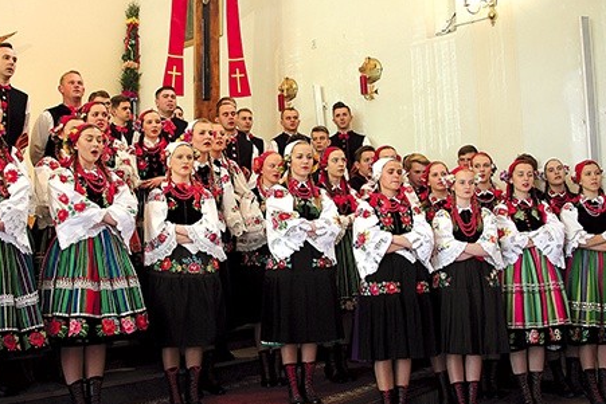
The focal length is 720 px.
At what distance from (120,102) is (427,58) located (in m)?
2.76

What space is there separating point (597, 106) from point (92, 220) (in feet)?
12.1

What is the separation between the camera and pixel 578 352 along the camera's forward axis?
4.59 m

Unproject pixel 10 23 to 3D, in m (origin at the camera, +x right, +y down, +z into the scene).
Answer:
(-2.99, -1.82, 7.21)

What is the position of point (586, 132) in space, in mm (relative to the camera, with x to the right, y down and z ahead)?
(2023, -501, 5207)

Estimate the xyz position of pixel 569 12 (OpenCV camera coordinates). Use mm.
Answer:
(1963, -1400, 5350)

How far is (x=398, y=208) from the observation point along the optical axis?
389 centimetres

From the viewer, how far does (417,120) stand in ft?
20.3

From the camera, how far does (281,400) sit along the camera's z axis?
399cm

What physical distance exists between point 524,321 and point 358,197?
1.17 meters

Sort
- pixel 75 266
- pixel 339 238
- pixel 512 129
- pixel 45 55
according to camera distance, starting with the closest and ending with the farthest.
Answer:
1. pixel 75 266
2. pixel 339 238
3. pixel 512 129
4. pixel 45 55

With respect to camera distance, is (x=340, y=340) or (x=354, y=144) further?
(x=354, y=144)

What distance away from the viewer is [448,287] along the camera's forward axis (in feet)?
13.1

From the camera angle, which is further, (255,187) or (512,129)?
(512,129)

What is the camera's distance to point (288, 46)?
24.2 feet

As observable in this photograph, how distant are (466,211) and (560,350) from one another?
4.54ft

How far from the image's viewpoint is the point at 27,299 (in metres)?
3.10

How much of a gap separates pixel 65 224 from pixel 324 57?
4214mm

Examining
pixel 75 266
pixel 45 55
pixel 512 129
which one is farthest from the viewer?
pixel 45 55

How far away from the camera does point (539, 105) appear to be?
217 inches

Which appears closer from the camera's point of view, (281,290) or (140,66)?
(281,290)

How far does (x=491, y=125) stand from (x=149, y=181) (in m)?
2.90

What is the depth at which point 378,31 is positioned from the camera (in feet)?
21.5
